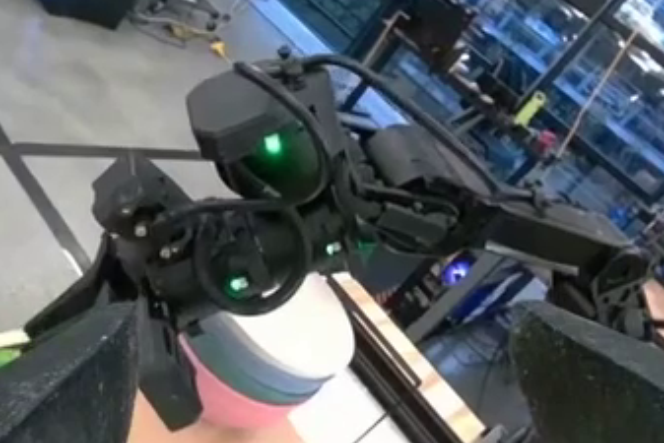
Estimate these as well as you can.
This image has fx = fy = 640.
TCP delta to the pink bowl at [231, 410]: left: 43 mm, then down: 265 mm, then forward: 336 mm
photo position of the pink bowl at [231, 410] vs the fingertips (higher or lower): lower
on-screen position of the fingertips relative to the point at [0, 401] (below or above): above
